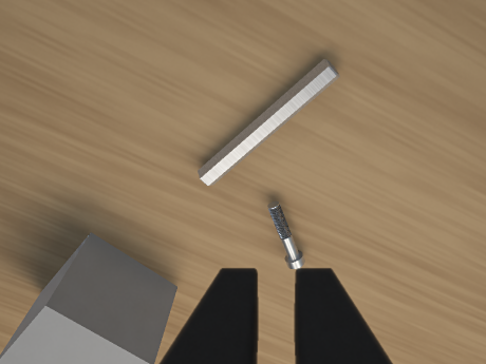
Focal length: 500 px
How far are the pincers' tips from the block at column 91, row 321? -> 0.15m.
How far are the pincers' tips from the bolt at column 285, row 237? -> 0.15m.
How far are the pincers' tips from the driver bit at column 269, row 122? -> 0.13m.
